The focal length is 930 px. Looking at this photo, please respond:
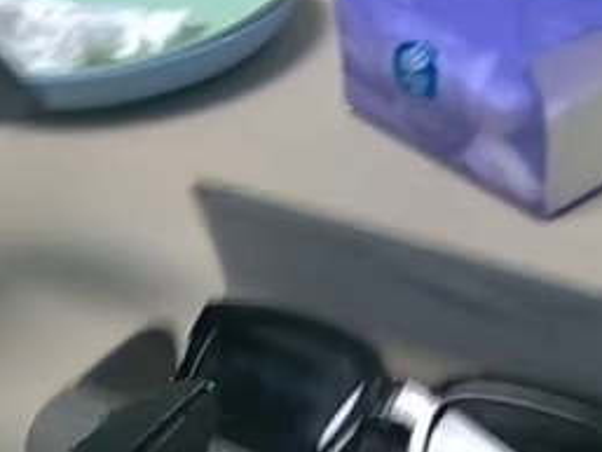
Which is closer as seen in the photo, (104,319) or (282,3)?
(104,319)

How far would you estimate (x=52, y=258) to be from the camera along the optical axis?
1.085ft

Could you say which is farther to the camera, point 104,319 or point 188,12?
point 188,12

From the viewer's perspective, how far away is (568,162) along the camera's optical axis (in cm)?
31.4

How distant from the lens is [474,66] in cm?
32.0

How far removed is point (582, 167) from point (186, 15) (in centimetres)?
21.2

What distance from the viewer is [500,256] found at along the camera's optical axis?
30.7cm

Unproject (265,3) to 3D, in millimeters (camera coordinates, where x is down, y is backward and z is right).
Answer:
(-98, -427, -14)

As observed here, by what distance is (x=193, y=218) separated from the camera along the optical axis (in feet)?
1.130

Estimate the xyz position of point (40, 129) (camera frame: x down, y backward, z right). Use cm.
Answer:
(-4.0, -41.4, -11.1)

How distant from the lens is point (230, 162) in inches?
14.77

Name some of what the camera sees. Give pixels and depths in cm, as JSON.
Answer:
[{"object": "crumpled white tissue", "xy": [40, 17], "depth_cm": 43.1}]

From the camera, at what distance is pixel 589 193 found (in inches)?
13.09

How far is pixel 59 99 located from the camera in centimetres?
40.9

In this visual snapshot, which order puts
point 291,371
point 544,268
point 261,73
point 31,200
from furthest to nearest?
1. point 261,73
2. point 31,200
3. point 544,268
4. point 291,371

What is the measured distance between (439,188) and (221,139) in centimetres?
10.0

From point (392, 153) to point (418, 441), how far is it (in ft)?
0.566

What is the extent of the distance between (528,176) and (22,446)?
0.183 metres
